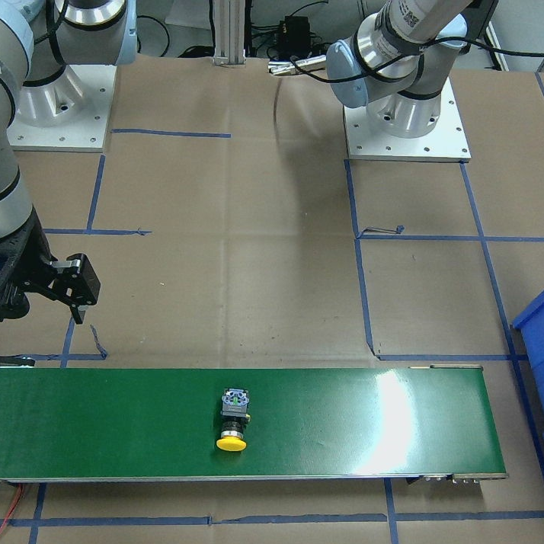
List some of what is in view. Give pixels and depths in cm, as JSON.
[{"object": "aluminium frame post", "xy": [228, 15], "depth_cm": 108.9}, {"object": "red black wire pair", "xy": [20, 489], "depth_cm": 73.6}]
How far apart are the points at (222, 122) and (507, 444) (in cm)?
79.5
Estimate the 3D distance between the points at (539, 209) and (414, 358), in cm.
42.8
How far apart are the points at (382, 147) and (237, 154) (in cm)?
29.7
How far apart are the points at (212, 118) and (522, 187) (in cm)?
64.7
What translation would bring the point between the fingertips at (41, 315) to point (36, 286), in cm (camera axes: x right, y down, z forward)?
2.7, -3.5, -7.5
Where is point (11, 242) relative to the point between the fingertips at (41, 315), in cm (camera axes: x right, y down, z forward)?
3.2, -7.6, -14.1
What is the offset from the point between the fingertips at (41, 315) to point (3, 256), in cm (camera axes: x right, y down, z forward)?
3.0, -6.3, -15.2
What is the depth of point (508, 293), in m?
0.942
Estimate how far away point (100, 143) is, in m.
1.057
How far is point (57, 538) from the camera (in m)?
0.713
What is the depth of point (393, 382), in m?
0.775
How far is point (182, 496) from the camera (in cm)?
74.8
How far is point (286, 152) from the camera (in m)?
1.084
